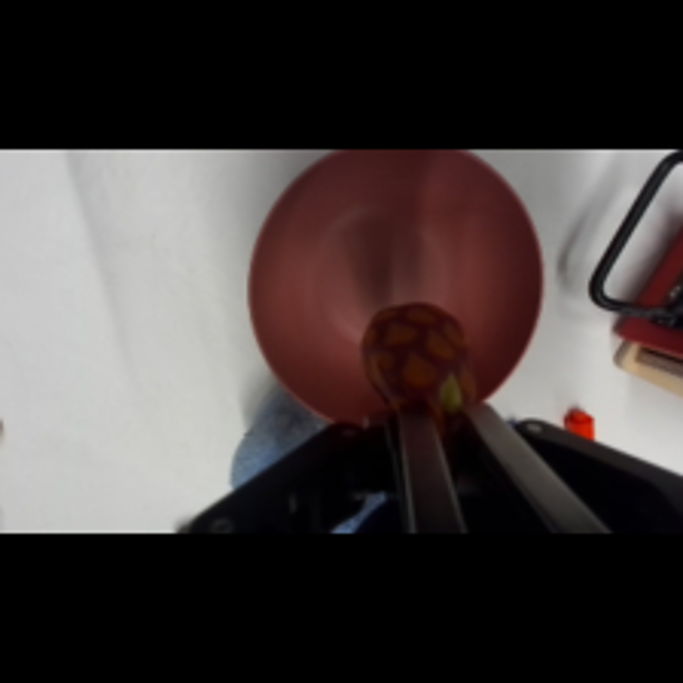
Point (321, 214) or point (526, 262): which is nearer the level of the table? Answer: point (321, 214)
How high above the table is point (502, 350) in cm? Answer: 4.9
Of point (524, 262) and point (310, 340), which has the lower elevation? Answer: point (310, 340)
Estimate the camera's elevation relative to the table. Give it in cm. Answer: 27.8
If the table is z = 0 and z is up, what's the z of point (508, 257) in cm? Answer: 3.9
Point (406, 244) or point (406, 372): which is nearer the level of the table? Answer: point (406, 244)
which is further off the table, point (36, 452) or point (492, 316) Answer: point (492, 316)
